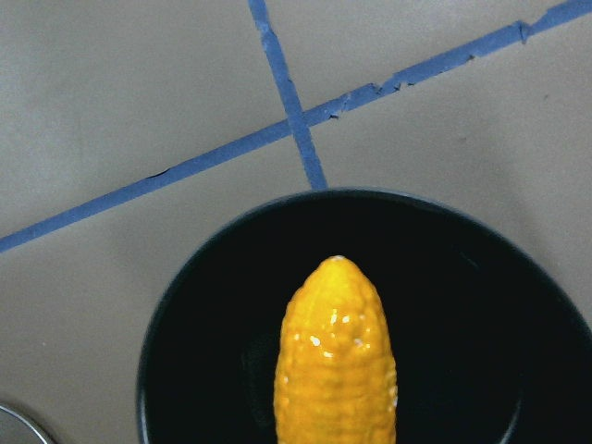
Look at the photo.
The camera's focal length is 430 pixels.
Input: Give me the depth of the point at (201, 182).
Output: ~268 mm
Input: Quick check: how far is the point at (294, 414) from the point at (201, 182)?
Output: ~153 mm
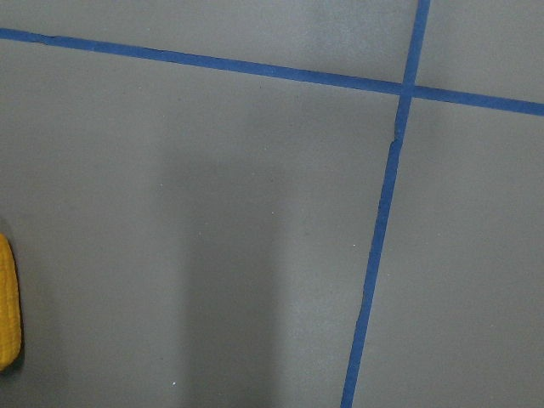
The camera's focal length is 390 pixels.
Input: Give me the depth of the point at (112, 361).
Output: ~380 mm
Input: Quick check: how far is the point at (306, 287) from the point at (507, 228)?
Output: ~180 mm
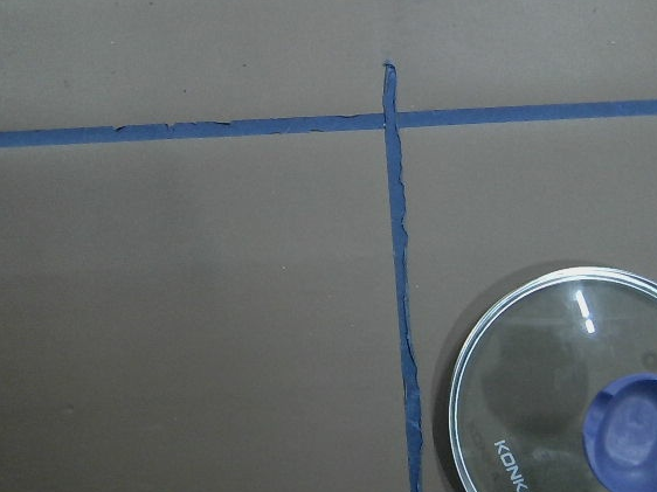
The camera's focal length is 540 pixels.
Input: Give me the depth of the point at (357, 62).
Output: ~337 mm
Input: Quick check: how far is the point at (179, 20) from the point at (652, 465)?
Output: ~362 mm
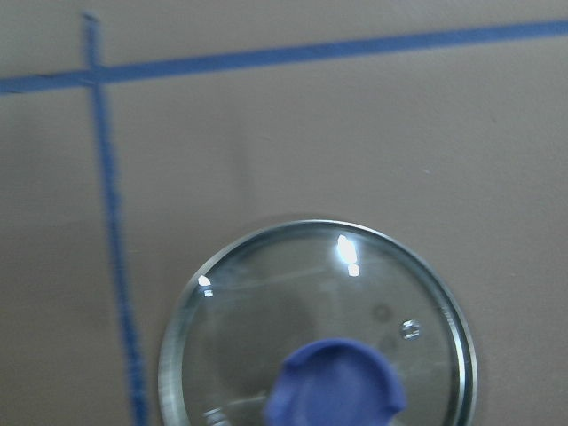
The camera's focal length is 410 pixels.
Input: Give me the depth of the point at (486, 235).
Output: ~247 mm
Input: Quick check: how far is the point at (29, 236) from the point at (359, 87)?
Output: ~211 mm
